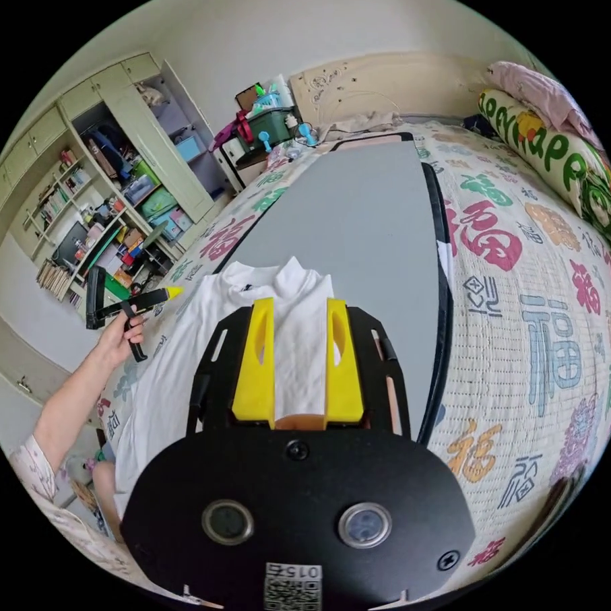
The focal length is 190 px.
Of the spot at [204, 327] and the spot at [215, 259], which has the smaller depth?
spot at [204, 327]
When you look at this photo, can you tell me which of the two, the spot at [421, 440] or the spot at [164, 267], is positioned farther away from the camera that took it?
spot at [164, 267]
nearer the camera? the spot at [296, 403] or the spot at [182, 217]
spot at [296, 403]
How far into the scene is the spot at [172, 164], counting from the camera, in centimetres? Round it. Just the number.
186
